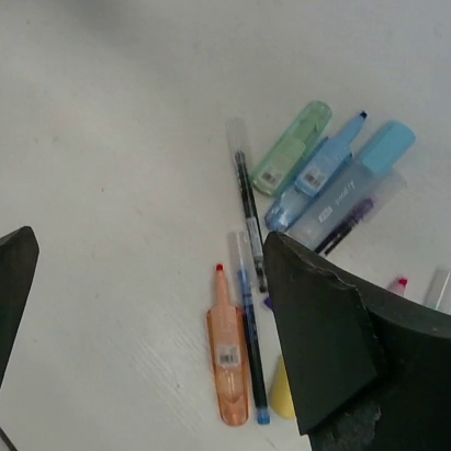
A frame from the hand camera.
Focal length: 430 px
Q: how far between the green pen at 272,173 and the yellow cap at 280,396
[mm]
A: 163
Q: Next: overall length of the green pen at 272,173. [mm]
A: 86
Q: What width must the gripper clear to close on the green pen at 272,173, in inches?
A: 1
